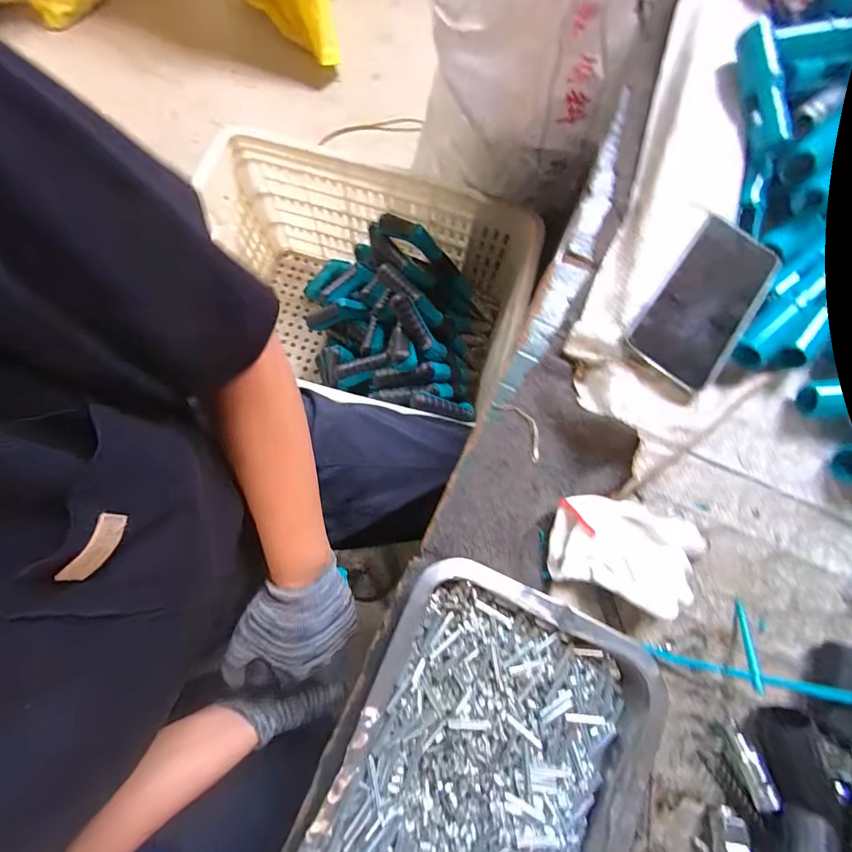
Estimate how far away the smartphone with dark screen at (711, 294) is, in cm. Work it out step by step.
Edges: (755, 239), (659, 373)
True span: about 13.4 cm
Span in the image = sqrt((755 - 659)^2 + (373 - 239)^2) = 165 px
Focal length: about 410 px
Depth = focal length * true span / span in the image = 410 * 13.4 / 165 = 33.3 cm
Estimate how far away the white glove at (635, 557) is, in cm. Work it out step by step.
Edges: (548, 541), (693, 593)
True span: about 11.8 cm
Span in the image = sqrt((693 - 548)^2 + (593 - 541)^2) = 154 px
Depth = focal length * true span / span in the image = 410 * 11.8 / 154 = 31.4 cm
